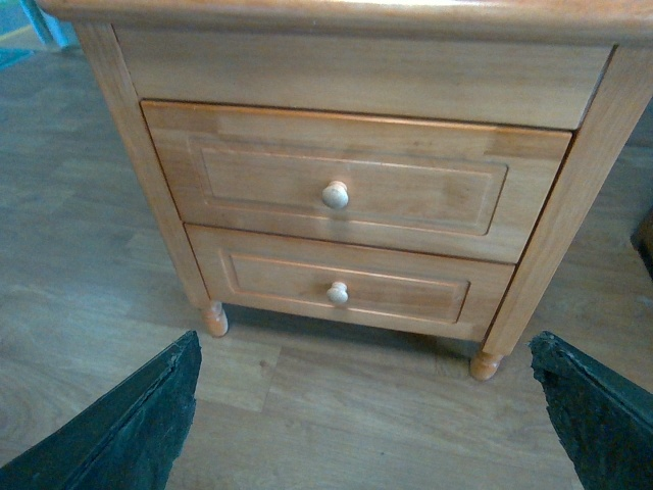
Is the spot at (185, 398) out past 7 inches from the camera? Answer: No.
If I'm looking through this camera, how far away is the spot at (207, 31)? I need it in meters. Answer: Roughly 0.314 meters.
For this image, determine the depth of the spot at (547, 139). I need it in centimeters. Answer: Roughly 32.2 centimeters.
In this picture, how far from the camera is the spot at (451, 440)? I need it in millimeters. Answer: Roughly 543 millimeters.
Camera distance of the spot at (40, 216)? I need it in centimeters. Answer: Roughly 95.1 centimeters.
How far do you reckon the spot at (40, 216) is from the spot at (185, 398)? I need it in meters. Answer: Roughly 1.082 meters.
